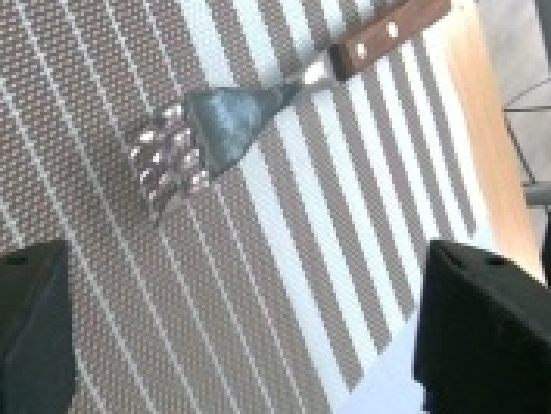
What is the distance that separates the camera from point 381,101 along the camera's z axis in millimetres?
265

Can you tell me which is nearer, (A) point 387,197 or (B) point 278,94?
(B) point 278,94

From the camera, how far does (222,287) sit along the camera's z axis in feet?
0.620

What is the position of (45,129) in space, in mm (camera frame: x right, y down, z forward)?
(-51, -17, 146)

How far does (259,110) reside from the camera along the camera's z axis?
20.4 centimetres

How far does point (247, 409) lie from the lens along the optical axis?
0.195m

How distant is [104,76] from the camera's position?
0.161 m

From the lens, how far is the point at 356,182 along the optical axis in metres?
0.249

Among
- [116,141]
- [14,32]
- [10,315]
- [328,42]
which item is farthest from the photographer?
[328,42]

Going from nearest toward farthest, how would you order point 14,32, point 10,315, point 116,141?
point 10,315 < point 14,32 < point 116,141

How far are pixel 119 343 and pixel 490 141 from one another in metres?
0.255

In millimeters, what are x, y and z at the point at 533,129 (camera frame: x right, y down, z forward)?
(818, -245, 2321)

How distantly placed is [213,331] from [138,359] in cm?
2.7

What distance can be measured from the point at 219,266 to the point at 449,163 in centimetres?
15.4

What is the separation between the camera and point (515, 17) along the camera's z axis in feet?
7.156

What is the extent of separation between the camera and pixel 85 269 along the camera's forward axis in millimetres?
153

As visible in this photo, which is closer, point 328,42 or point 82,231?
point 82,231

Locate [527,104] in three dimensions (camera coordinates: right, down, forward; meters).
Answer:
(0.790, -0.322, 2.300)

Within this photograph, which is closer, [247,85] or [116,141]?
[116,141]

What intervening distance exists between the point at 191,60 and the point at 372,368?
0.429 feet

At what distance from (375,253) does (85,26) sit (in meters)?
0.140

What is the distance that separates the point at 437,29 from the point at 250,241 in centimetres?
15.6

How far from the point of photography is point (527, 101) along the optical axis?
7.541 feet
